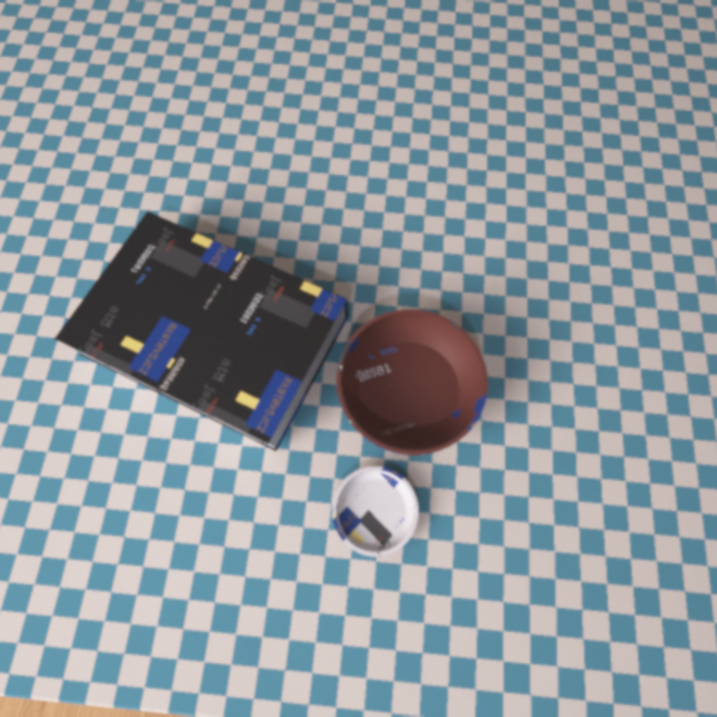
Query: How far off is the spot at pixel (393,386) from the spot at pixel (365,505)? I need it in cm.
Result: about 9 cm
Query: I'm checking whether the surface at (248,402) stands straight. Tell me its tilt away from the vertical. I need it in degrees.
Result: about 90°
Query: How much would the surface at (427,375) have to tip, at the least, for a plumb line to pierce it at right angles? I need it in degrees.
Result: about 0°
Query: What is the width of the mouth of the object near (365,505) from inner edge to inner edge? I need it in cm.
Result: about 5 cm
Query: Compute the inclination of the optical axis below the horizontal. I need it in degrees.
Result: about 71°
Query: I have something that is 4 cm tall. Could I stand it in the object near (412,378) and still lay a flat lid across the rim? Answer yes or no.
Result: no
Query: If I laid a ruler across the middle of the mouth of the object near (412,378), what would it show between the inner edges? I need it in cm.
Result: about 10 cm
